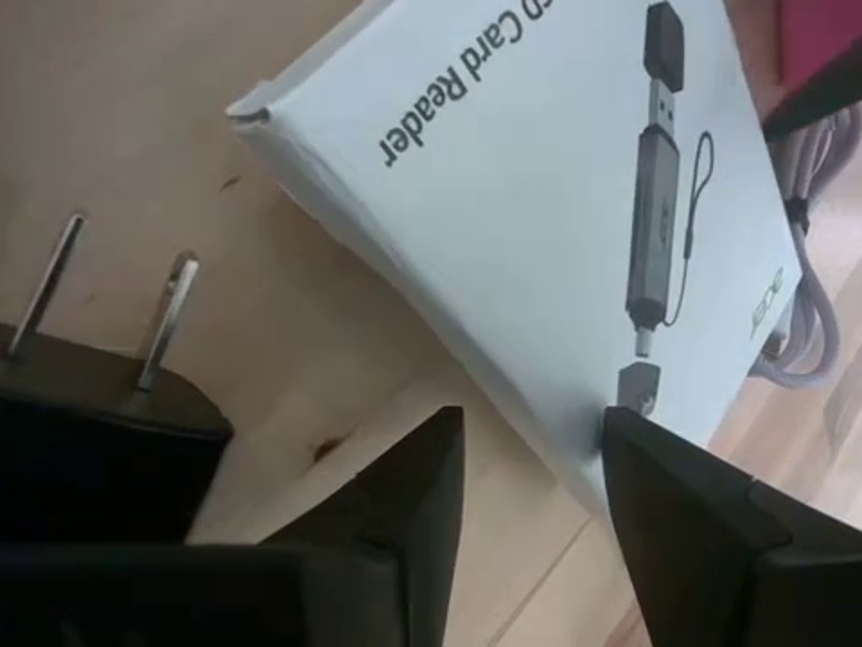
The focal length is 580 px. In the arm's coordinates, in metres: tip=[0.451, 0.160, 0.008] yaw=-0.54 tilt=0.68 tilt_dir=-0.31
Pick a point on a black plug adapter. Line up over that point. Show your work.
Black plug adapter: pixel (49, 432)
Spot straight below the gripper: (535, 426)
Gap right in the picture ≈ -0.072 m
Gap up in the picture ≈ 0.020 m
Picture right, in the arm's axes = (cos(yaw), sin(yaw)) = (cos(-0.54), sin(-0.54)) = (0.858, -0.514)
Picture up, in the arm's axes = (-sin(yaw), cos(yaw)) = (0.514, 0.858)
Move = gap right * picture right + gap up * picture up = -0.072 * (0.858, -0.514) + 0.020 * (0.514, 0.858) = (-0.051, 0.054) m
Target = tip + move = (0.451, 0.160) + (-0.051, 0.054) = (0.400, 0.214) m
Length of the move = sqrt((-0.051)^2 + 0.054^2) = 0.074 m
Lined up already (within 0.02 m)? 0.074 >= 0.02, so no
